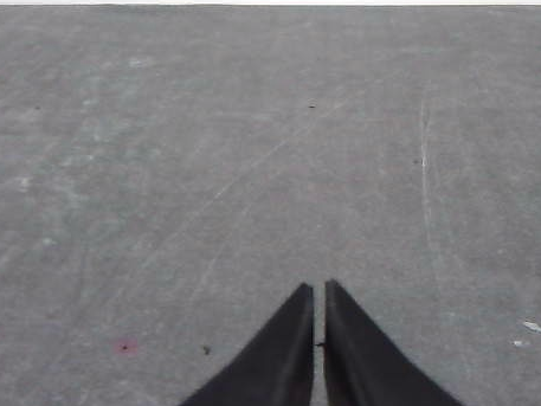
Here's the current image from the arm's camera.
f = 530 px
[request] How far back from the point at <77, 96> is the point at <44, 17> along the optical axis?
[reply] About 0.176 metres
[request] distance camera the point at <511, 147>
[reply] About 0.389 metres
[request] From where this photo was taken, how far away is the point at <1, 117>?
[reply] About 0.444 metres
